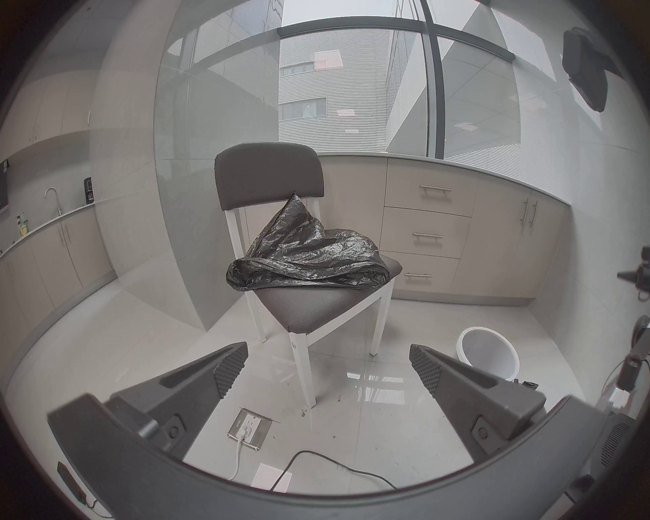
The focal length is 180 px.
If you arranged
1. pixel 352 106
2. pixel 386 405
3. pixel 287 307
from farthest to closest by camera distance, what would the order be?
pixel 352 106
pixel 386 405
pixel 287 307

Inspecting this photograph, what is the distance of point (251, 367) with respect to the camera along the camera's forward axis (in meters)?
0.621

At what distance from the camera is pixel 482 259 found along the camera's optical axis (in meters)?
0.747

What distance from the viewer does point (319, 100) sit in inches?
39.82

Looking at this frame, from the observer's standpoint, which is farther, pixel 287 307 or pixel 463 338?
pixel 463 338

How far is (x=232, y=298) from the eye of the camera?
0.953 m

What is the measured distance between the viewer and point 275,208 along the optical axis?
88.9cm

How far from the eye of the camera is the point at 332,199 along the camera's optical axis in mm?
817

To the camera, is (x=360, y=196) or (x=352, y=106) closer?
(x=360, y=196)

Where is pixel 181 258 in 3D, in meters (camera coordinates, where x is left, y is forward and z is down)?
(0.595, 0.602, -0.008)

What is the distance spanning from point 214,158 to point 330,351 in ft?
3.452

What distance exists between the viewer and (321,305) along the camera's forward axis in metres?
0.327

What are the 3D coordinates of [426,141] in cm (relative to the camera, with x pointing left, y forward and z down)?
(-72.2, 98.5, -84.5)

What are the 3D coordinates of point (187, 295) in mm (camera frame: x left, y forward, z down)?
(617, 653, 155)

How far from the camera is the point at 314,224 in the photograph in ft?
1.973

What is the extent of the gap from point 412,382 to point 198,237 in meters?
1.091

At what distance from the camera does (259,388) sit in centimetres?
54.1

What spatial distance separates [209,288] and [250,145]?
0.682m

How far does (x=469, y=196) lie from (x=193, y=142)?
4.132 feet

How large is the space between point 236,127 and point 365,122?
860mm

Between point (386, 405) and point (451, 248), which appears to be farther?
point (451, 248)

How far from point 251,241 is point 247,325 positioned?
485 millimetres

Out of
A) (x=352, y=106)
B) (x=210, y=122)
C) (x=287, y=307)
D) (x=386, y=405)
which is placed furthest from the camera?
(x=352, y=106)
